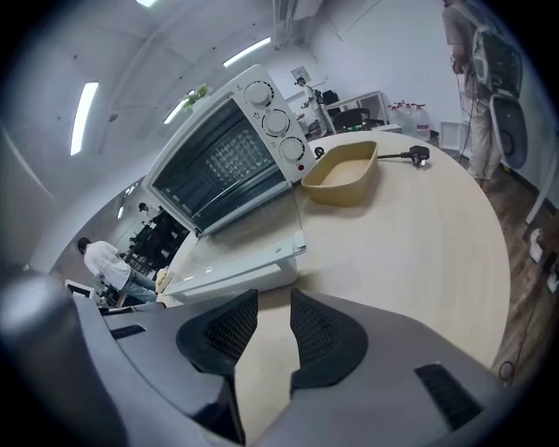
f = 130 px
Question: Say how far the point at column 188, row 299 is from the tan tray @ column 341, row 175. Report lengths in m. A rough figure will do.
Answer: roughly 0.41 metres

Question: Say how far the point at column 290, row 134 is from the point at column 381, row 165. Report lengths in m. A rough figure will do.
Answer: roughly 0.19 metres

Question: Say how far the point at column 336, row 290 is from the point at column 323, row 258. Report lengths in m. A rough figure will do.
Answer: roughly 0.04 metres

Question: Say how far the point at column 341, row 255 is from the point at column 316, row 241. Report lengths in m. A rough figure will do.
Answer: roughly 0.04 metres

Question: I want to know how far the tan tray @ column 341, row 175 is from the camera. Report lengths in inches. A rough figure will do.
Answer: roughly 10 inches

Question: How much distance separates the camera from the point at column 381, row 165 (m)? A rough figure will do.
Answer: roughly 0.21 metres

